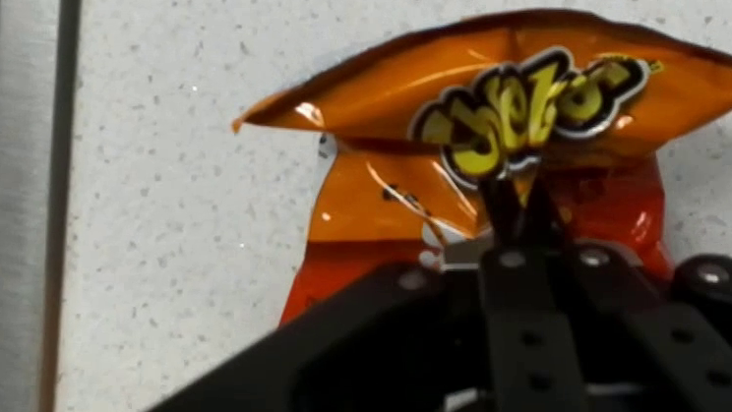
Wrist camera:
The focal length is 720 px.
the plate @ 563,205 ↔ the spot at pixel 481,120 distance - Not in the image.
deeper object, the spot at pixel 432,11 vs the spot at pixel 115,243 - The spot at pixel 115,243.
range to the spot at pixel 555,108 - 140 millimeters.
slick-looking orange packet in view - True.
